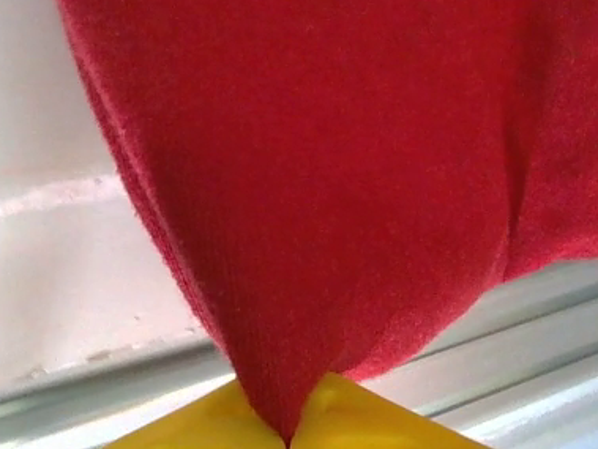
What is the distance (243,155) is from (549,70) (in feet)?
0.296

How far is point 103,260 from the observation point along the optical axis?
154 mm

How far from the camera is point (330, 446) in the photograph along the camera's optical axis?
72 mm

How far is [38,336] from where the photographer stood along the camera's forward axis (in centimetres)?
15.5

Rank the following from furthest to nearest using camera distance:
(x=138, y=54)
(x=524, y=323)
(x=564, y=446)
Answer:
1. (x=564, y=446)
2. (x=524, y=323)
3. (x=138, y=54)

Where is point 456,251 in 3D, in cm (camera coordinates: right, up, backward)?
(3.8, -0.6, -15.2)

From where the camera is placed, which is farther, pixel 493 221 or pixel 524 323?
pixel 524 323

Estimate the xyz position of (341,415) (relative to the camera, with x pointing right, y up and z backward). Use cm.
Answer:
(0.5, -2.4, -7.9)

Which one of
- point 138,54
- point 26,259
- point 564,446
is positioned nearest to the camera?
point 138,54

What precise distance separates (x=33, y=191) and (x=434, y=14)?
103 mm

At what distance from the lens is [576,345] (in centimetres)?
25.9

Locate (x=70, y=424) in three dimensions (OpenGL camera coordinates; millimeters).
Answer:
(-61, -53, -168)

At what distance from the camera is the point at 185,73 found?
11.9 centimetres

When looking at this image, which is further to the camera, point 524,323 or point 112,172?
point 524,323

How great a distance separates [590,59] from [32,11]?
0.139 m

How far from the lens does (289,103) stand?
0.131m

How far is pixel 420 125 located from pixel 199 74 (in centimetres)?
5.6

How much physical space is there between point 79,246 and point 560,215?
0.127 metres

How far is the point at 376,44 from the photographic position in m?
0.140

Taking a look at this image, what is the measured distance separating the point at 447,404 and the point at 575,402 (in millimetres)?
72

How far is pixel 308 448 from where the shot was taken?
7.1 centimetres

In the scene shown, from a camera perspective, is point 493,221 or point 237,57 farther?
point 493,221

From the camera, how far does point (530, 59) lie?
0.530 feet
